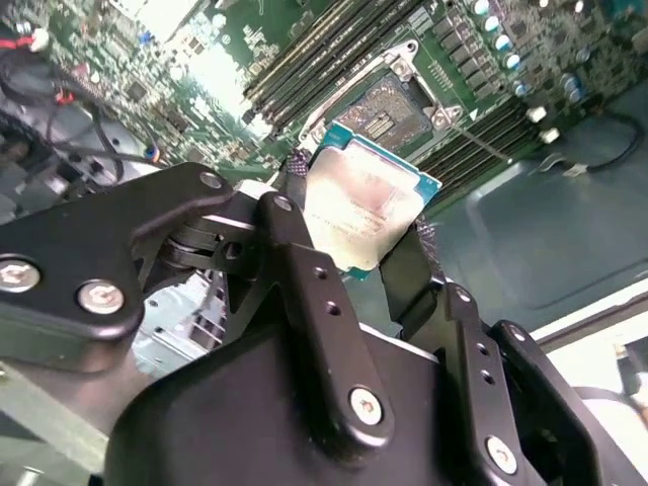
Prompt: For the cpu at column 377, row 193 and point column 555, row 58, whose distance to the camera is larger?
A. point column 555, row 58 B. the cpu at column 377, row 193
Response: A. point column 555, row 58

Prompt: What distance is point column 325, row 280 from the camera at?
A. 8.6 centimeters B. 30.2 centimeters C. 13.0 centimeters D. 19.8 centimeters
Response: A. 8.6 centimeters

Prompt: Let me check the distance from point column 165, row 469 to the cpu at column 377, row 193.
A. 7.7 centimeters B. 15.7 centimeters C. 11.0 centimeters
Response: C. 11.0 centimeters

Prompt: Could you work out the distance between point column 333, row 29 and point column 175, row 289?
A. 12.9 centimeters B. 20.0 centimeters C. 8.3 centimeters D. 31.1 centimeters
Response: B. 20.0 centimeters

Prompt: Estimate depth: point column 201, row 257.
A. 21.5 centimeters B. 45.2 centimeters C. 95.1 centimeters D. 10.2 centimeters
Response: D. 10.2 centimeters

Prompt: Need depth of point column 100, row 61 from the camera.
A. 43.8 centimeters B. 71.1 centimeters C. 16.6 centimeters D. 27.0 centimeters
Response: D. 27.0 centimeters

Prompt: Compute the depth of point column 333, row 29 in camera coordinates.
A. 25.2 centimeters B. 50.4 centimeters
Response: A. 25.2 centimeters

